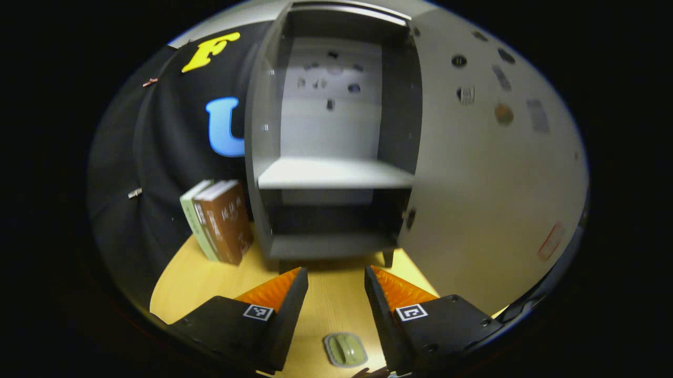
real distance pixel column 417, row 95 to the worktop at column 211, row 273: 85.5 centimeters.
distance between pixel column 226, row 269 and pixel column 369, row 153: 71.8 centimeters.
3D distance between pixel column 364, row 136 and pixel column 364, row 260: 50.3 centimeters.
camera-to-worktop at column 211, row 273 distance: 38.7 centimeters.
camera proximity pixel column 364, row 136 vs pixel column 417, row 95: Pixel column 417, row 95.
